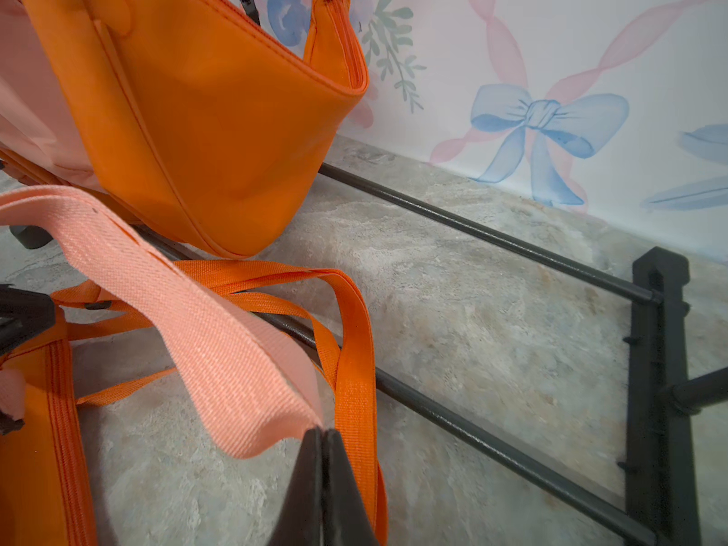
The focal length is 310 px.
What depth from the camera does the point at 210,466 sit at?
0.663 ft

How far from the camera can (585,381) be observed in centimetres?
27.4

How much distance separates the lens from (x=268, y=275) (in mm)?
239

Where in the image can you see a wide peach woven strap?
(194, 330)

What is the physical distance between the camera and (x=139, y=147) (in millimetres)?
144

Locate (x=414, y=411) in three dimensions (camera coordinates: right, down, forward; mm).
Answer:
(37, 100, 241)

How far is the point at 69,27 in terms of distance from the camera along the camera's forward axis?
10.6 cm

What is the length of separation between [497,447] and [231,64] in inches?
10.51

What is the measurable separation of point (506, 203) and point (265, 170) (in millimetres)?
305

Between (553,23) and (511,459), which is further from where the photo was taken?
(553,23)

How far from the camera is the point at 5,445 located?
170mm

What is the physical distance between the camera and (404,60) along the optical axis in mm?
378

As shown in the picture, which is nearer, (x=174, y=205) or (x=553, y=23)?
(x=174, y=205)

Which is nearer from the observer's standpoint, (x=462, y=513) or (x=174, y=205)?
(x=174, y=205)

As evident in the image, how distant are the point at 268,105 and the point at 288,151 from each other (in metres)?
0.035

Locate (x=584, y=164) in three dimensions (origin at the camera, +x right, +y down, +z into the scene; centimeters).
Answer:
(24.5, -11.5, 37.8)

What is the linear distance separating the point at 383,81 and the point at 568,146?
0.747ft

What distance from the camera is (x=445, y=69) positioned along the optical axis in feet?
1.207
